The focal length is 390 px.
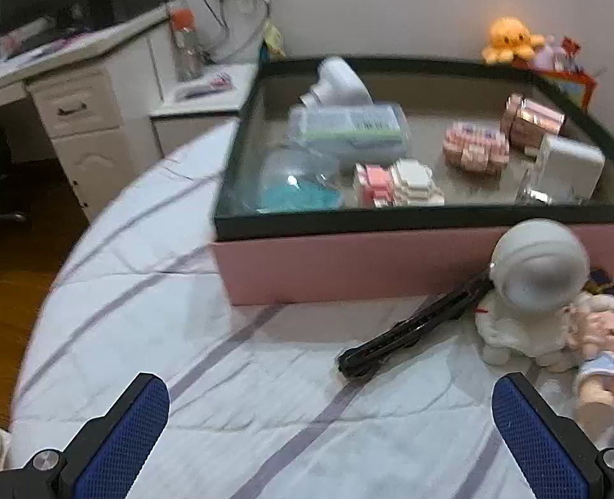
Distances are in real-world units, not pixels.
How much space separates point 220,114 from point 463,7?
87.1cm

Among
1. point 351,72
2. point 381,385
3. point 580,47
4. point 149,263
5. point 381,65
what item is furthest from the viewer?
point 580,47

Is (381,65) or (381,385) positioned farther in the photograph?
(381,65)

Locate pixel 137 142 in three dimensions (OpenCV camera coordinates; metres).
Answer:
(-0.500, -0.317, 1.049)

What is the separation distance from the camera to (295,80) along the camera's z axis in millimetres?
343

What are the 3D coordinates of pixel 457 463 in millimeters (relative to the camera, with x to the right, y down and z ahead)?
(62, 88, 136)

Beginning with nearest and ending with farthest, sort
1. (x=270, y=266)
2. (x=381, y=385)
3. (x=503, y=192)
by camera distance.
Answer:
(x=381, y=385), (x=270, y=266), (x=503, y=192)

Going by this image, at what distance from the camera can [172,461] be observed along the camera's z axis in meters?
0.14

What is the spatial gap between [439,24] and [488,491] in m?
1.36

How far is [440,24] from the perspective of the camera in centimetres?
111.2

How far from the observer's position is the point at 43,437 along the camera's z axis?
147mm

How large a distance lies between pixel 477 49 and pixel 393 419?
137.2cm

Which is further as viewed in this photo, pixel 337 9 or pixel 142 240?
pixel 337 9

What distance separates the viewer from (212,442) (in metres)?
0.15

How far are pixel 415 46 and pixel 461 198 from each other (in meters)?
1.17

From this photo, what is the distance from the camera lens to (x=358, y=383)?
0.552ft

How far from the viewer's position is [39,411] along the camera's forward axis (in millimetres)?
158

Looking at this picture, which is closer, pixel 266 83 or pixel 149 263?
pixel 149 263

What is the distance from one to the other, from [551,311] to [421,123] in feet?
0.78

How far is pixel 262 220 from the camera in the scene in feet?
0.56

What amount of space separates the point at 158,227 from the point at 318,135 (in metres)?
0.13

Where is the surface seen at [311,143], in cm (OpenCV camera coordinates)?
(0.2, -7.2, 26.2)

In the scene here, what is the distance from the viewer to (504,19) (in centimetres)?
96.8
